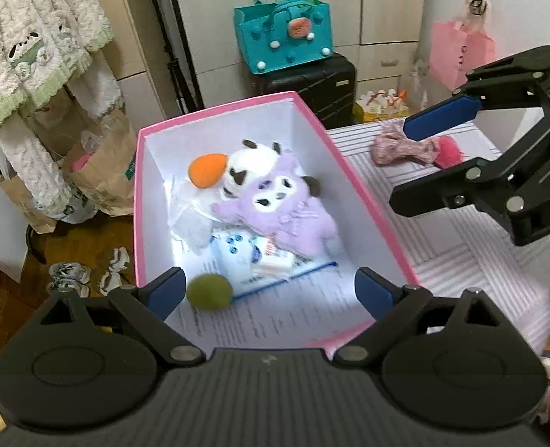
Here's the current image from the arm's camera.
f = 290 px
Q: Please tell me the depth of the pink box located at (360, 194) as seen from the camera.
A: Somewhere near 244mm.
Q: How far is the orange sponge located at (207, 169) from where the picture was taken?
A: Estimated at 333mm.
Q: Camera-to-green sponge located at (209, 291) range?
A: About 273mm.
Q: Which is at a greater distance from the camera, the teal bag located at (284, 36) or the tissue pack located at (253, 259)?
A: I think the teal bag.
Q: How far do you reckon the purple plush located at (284, 213) is from the white plush located at (249, 159)?
A: I get 88mm.
Q: How far is the pink crumpled cloth located at (398, 146) beyond the purple plush located at (284, 213) as seen from the camera?
A: By about 90mm.
